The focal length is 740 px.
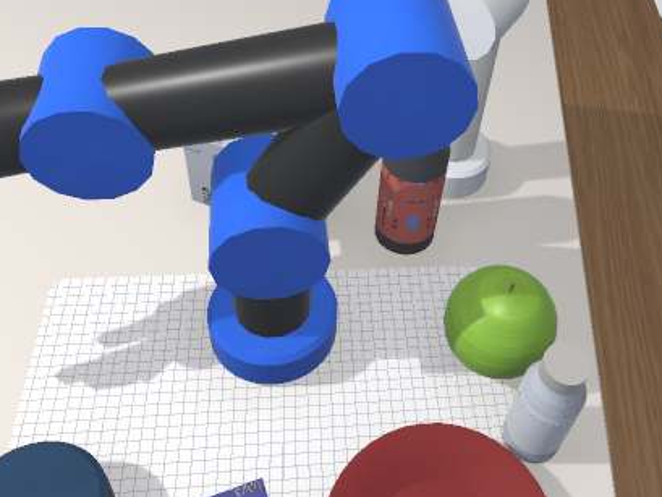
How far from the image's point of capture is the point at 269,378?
0.54 m

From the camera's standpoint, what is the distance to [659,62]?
1982mm

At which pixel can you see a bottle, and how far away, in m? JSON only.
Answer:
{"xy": [547, 403], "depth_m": 0.460}

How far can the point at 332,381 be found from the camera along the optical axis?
55.6 centimetres

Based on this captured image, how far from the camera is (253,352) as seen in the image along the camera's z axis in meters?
0.53

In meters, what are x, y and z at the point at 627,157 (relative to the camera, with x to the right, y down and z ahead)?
(0.730, -0.222, 1.732)

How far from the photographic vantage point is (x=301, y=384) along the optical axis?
0.56 m

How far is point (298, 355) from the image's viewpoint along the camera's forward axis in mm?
532

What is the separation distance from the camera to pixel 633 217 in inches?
63.37

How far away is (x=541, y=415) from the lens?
18.38 inches

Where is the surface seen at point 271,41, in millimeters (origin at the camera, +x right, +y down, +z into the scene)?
(-31, -111, 393)
